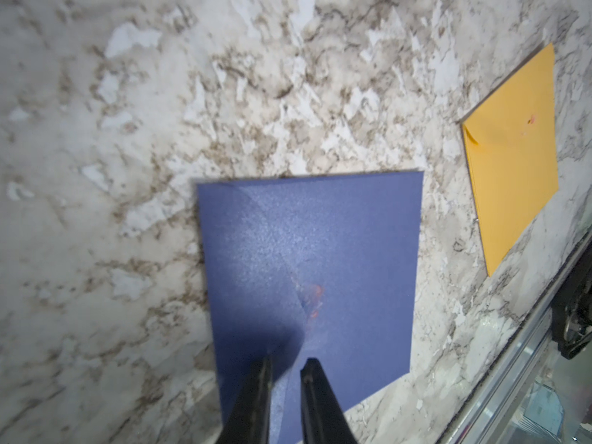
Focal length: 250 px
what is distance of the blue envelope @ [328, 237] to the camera 10.0cm
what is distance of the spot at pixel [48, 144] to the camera 5.8cm
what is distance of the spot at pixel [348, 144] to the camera 10.5cm
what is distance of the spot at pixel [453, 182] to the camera 14.8cm
